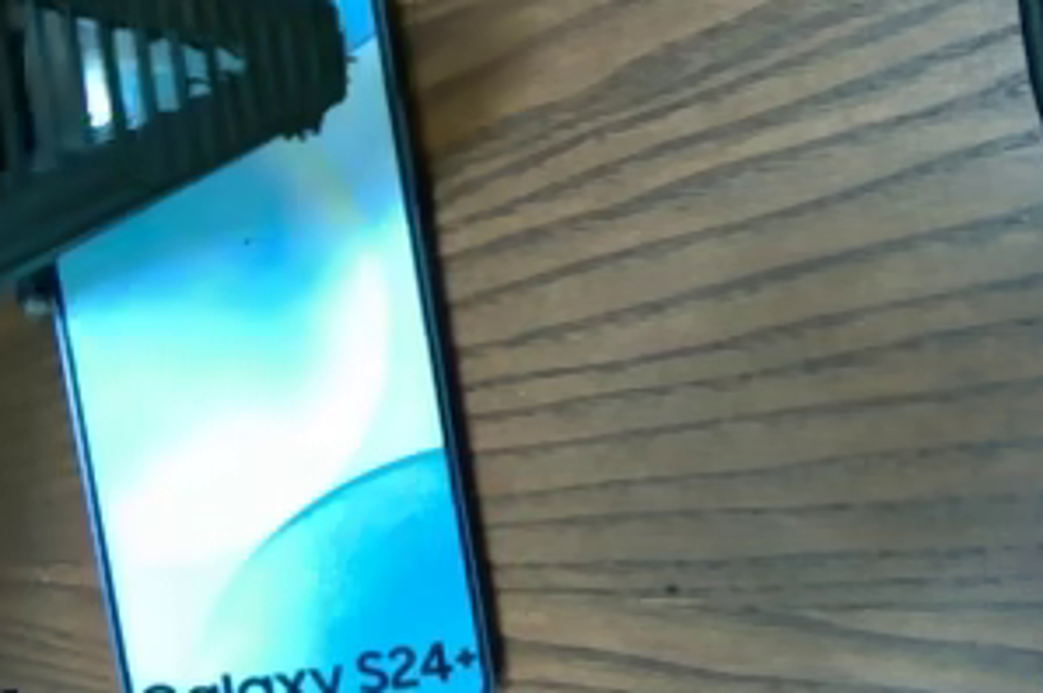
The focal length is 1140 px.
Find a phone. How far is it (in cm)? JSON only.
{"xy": [267, 453], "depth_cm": 23.6}
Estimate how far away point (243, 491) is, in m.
0.237
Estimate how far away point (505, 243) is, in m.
0.227
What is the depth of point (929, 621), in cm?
18.8
